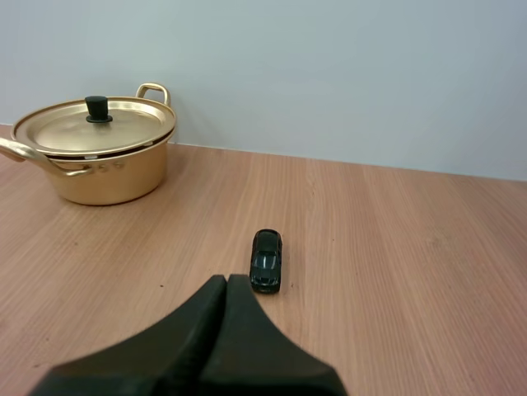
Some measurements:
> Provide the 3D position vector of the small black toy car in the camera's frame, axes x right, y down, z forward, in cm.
(0.1, 4.9, 28.0)
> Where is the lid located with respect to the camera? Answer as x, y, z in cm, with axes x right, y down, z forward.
(-18.7, -8.3, 34.9)
